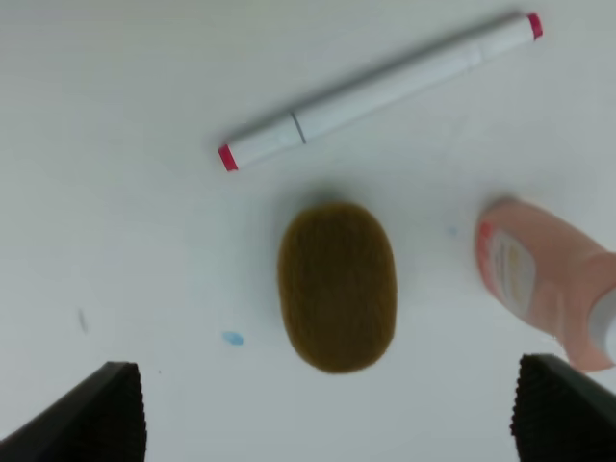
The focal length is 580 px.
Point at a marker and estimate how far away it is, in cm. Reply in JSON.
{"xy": [375, 89], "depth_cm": 25.5}
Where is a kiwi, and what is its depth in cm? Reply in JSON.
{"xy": [337, 286], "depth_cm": 24.8}
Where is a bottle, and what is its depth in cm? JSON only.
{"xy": [544, 289], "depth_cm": 23.0}
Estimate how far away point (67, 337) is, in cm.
28.1
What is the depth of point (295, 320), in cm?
25.7
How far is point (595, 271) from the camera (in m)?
0.206
